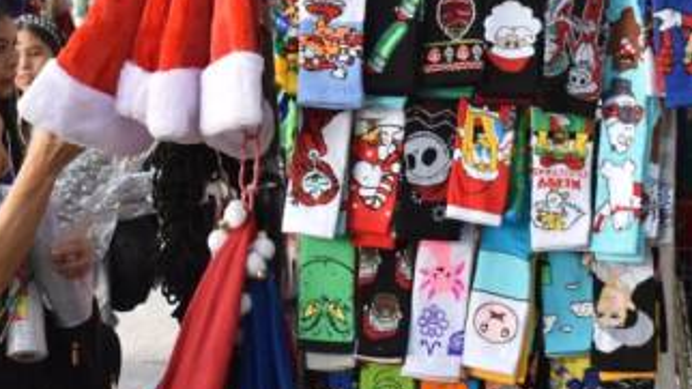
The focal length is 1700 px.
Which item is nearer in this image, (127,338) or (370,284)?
(370,284)

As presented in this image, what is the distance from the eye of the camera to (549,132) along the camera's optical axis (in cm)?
406

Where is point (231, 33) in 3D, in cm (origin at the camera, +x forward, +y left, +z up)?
(391, 27, 37)

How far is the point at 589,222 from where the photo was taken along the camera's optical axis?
158 inches

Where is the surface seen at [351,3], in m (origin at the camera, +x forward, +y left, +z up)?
(4.00, -0.01, 0.45)

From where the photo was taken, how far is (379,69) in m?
4.05

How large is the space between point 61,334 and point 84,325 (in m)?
0.08

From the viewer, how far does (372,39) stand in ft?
13.3

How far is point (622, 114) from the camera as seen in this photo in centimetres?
402

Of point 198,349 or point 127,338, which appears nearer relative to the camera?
point 198,349

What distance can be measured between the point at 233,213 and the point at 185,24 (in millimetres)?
484

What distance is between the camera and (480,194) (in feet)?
13.2

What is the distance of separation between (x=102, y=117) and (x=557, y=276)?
3.77ft

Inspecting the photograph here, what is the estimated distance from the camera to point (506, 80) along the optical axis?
402 centimetres

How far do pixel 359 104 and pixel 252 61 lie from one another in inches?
11.2

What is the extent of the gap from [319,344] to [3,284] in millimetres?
953

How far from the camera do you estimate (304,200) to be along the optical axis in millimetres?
4076

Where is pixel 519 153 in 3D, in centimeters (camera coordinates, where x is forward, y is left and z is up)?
(409, -41, 10)

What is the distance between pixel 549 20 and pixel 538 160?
0.33 metres

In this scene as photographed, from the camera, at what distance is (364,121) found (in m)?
4.11

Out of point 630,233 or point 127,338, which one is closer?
point 630,233
